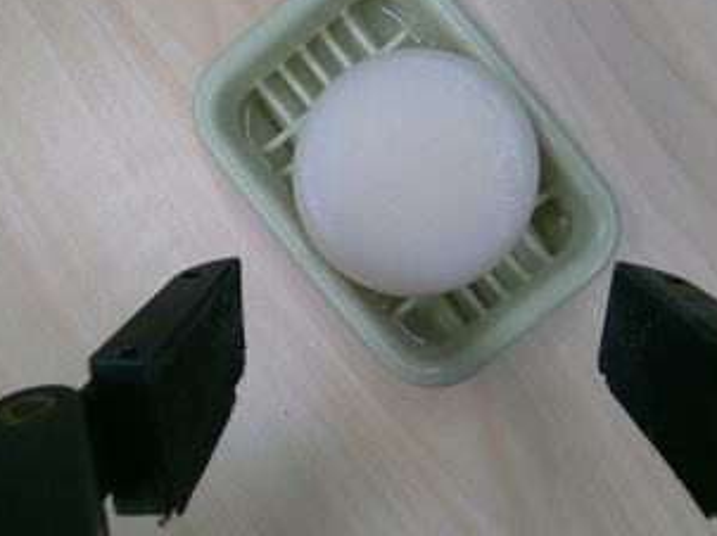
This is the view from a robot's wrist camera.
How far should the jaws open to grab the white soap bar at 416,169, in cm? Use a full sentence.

The white soap bar at 416,169 has a width of 6.2 centimeters.

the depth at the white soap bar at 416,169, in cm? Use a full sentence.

The camera sees the white soap bar at 416,169 at a depth of 12.9 centimeters.

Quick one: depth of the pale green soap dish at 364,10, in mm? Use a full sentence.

The depth of the pale green soap dish at 364,10 is 170 millimeters.

